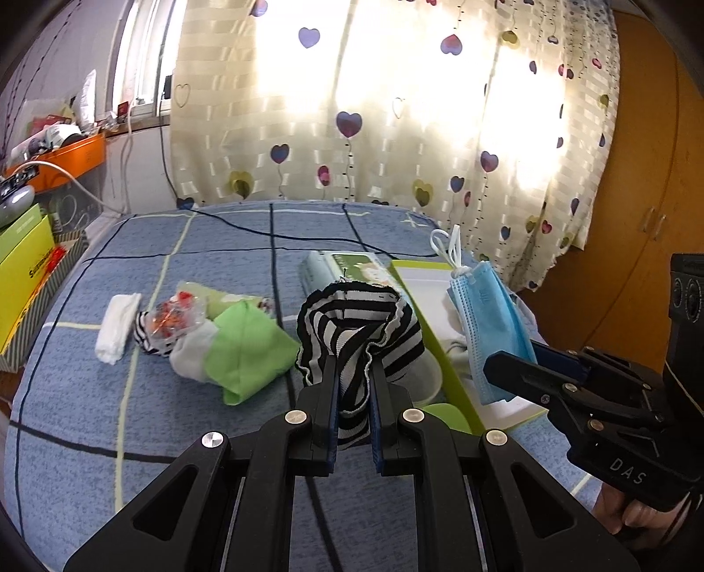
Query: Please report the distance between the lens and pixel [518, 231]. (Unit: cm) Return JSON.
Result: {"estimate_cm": 78.4}
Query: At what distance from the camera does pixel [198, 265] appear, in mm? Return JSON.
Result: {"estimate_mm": 350}
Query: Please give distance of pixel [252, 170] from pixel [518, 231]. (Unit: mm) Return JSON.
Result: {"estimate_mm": 839}
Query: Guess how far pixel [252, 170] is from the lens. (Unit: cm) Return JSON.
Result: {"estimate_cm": 51.6}
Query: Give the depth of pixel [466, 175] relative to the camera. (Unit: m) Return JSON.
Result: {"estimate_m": 0.613}
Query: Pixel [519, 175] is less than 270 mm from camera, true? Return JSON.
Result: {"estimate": false}
